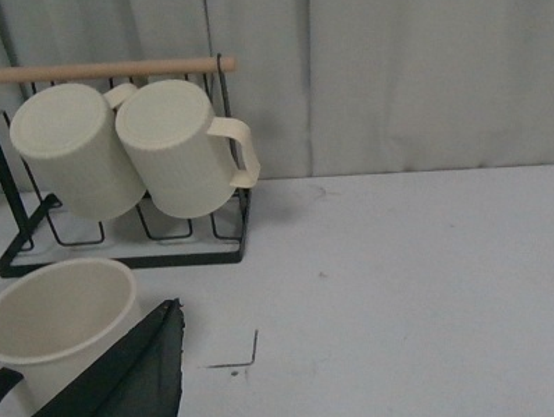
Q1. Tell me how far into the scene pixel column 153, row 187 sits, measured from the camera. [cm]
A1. Approximately 47.2 cm.

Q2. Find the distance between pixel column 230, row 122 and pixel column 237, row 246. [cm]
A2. Approximately 14.7 cm.

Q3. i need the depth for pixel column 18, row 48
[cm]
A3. Approximately 55.7 cm.

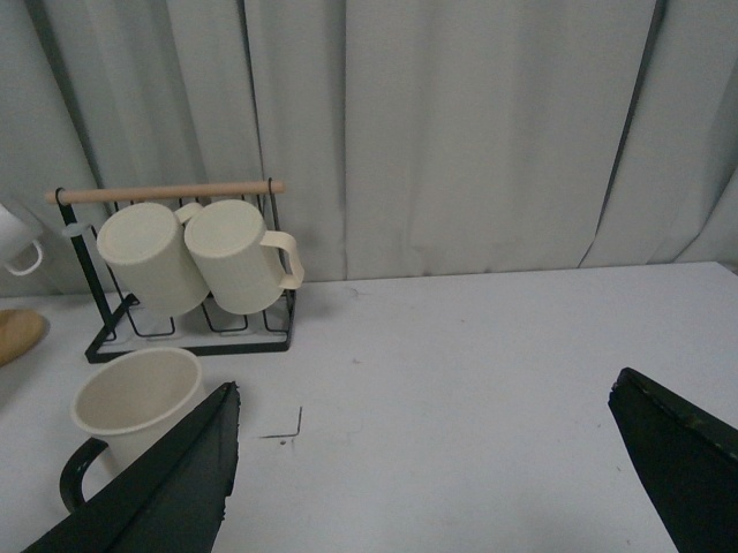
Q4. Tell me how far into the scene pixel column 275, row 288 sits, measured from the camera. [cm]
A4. Approximately 47.7 cm.

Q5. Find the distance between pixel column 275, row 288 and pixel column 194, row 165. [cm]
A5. Approximately 18.3 cm.

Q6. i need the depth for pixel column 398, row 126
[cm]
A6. Approximately 50.8 cm.

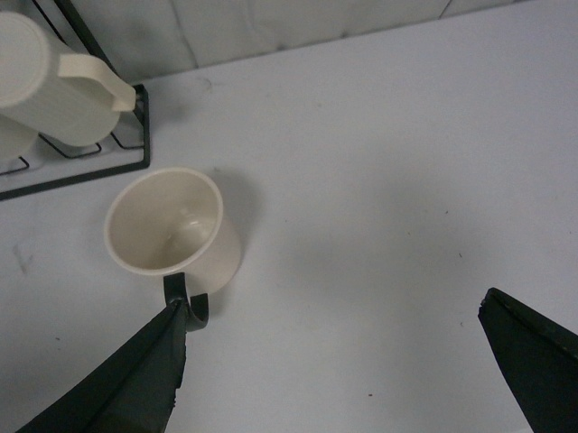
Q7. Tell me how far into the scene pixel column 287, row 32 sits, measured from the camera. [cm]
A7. Approximately 45.1 cm.

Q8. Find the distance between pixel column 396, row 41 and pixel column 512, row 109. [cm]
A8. Approximately 17.2 cm.

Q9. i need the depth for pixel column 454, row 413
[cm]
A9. Approximately 27.3 cm.

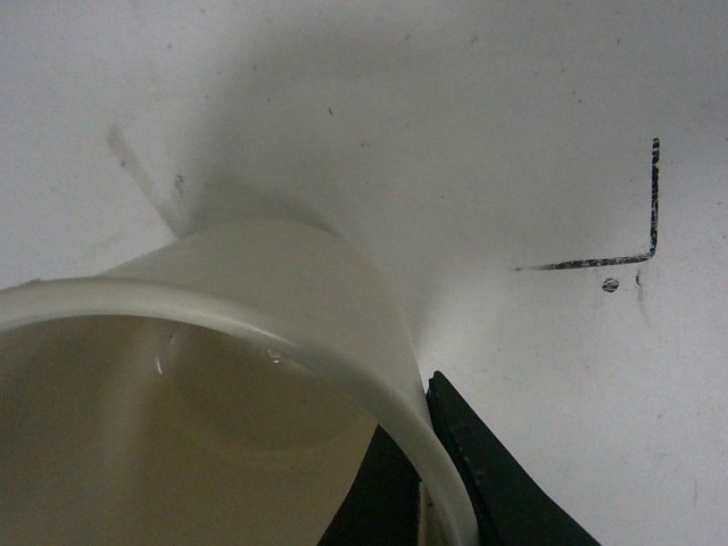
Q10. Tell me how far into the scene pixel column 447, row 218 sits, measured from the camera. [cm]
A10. Approximately 14.4 cm.

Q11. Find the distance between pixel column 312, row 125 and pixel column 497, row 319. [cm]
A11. Approximately 8.6 cm.

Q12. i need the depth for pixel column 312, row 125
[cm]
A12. Approximately 14.1 cm.

